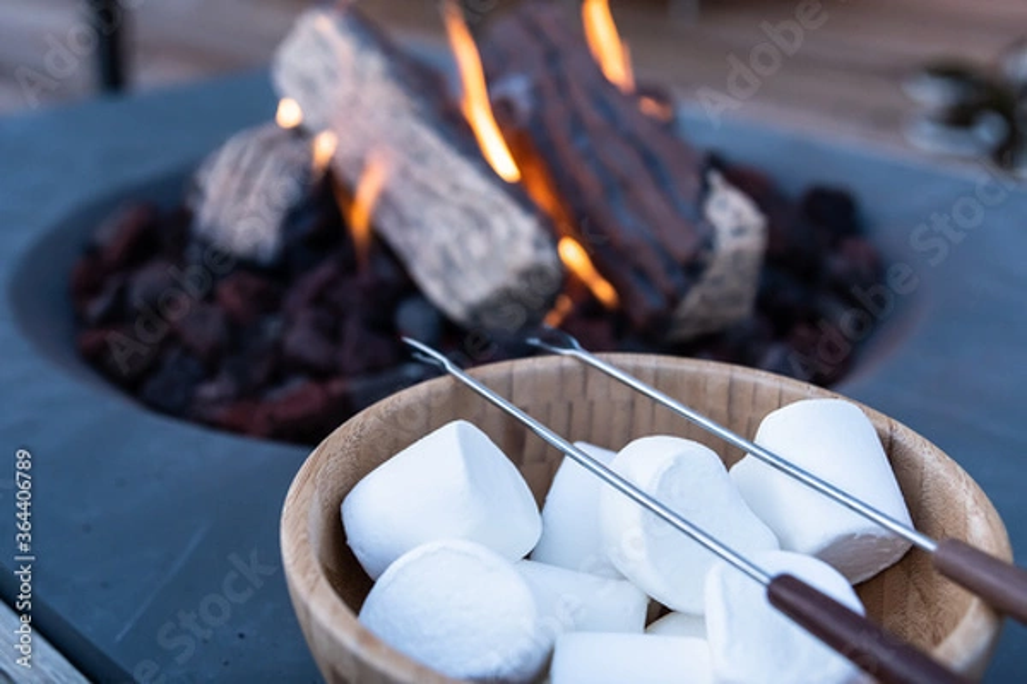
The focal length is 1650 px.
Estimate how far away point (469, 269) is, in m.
0.771
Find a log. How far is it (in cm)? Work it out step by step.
Pixel: (252, 192)
Edges: (214, 245), (295, 130)
Span in pixels = √((295 − 214)² + (245 − 130)²) = 141 px
Real span ≈ 7.4 cm
Depth = focal length × real span / span in pixels = 1650 × 7.4 / 141 = 86.6 cm
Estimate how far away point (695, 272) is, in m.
0.773
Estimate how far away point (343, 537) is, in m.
0.568
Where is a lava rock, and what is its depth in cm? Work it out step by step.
Pixel: (310, 342)
Edges: (308, 308), (314, 371)
Span in pixels = √((314 − 308)² + (371 − 308)²) = 63 px
Real span ≈ 3.0 cm
Depth = focal length × real span / span in pixels = 1650 × 3.0 / 63 = 78.6 cm
